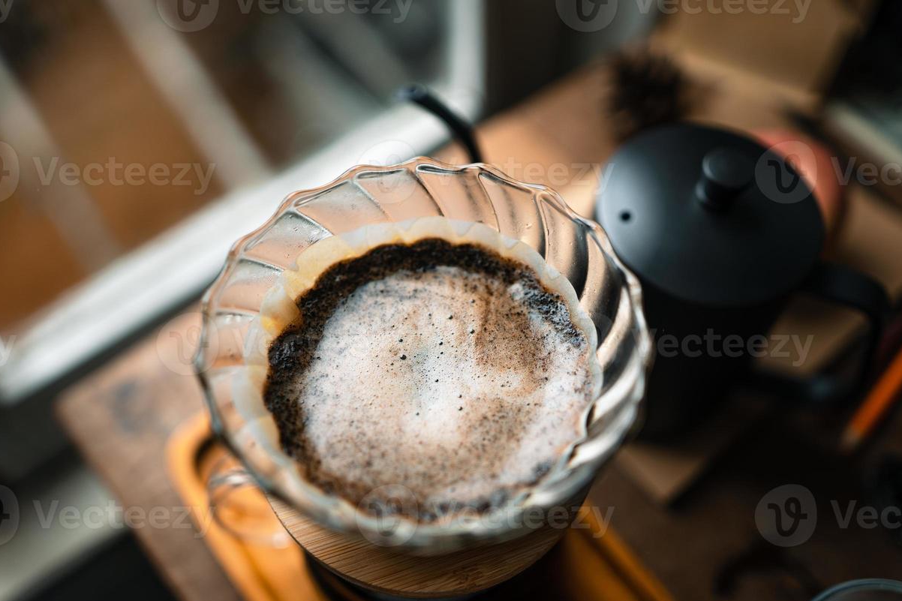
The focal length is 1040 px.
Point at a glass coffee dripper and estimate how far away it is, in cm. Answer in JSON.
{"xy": [396, 207], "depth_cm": 34.0}
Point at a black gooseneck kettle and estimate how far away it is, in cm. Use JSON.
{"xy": [722, 265], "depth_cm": 34.4}
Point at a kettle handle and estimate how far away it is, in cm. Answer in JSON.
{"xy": [849, 296], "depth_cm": 34.6}
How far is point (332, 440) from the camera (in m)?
0.308
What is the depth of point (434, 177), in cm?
33.4
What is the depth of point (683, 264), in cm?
34.5
